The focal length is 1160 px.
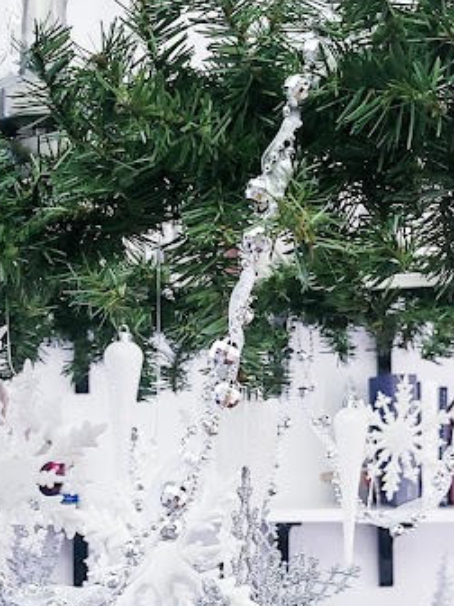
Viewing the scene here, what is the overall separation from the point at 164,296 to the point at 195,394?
2.9 inches

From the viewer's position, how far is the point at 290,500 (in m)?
2.41

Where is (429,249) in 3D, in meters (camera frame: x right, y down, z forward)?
(0.12, -0.03, 0.68)

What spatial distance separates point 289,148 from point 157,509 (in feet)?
0.75

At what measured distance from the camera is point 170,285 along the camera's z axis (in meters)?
0.66

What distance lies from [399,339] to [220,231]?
295 millimetres

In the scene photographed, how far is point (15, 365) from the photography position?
31.0 inches

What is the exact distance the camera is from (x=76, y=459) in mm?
734

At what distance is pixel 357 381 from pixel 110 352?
1.78m

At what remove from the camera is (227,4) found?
49 centimetres

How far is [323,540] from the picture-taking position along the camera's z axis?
2.45m

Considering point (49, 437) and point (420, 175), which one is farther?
point (49, 437)

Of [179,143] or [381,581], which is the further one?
[381,581]

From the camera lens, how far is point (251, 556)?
1064 millimetres

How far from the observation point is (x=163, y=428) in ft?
7.34

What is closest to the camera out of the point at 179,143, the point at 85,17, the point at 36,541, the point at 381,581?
the point at 179,143

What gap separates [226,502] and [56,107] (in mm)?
319

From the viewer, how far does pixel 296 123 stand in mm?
478

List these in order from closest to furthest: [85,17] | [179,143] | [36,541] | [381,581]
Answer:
[179,143] → [85,17] → [36,541] → [381,581]

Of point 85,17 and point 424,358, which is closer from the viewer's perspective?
point 85,17

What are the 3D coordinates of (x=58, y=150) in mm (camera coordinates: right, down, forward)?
(-78, -71, 553)

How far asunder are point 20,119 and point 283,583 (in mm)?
785

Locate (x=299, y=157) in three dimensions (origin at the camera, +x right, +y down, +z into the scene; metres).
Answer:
(0.04, -0.07, 0.56)
